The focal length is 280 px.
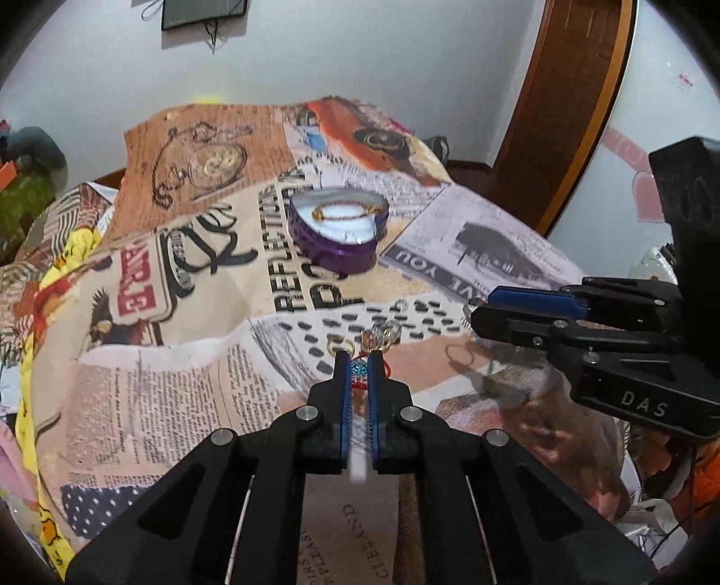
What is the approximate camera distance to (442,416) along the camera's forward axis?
0.464 feet

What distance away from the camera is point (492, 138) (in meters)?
1.83

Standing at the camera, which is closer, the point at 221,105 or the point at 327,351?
the point at 327,351

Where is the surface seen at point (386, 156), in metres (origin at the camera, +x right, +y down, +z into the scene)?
(0.064, -0.335, 0.639)

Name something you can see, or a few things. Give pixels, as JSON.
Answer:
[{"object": "blue bead", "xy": [359, 368]}]

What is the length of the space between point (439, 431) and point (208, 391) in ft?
0.49

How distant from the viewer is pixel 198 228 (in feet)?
0.88

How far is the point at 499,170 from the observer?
189.6 centimetres

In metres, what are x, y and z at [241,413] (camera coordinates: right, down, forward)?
(-0.069, 0.071, 0.138)

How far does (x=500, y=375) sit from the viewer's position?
0.540 feet

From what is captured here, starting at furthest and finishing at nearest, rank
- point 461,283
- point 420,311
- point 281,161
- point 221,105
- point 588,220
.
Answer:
point 588,220 → point 221,105 → point 281,161 → point 461,283 → point 420,311

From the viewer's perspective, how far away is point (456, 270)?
0.26m

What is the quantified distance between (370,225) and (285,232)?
0.09 m

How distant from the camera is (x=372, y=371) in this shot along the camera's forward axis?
10.3 centimetres

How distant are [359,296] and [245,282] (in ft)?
0.31

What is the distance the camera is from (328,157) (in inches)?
19.22

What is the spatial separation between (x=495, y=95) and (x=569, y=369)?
2.23 m

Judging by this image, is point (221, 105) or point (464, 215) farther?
point (221, 105)
